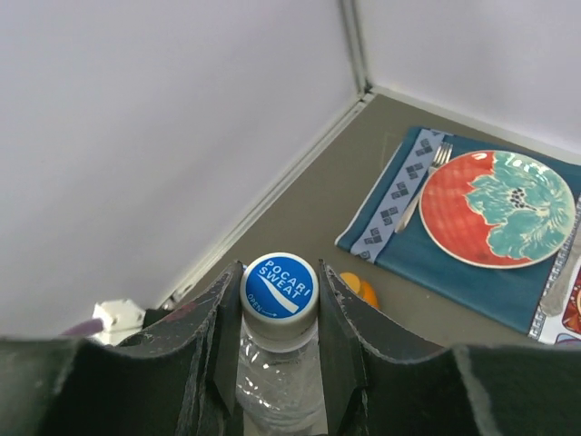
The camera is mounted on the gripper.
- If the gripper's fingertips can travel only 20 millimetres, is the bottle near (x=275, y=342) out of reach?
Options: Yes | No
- Yes
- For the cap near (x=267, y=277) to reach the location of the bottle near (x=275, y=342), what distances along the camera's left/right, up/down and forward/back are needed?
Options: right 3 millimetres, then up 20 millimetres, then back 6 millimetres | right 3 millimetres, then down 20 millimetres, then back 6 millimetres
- right 3 millimetres, then down 20 millimetres, then back 6 millimetres
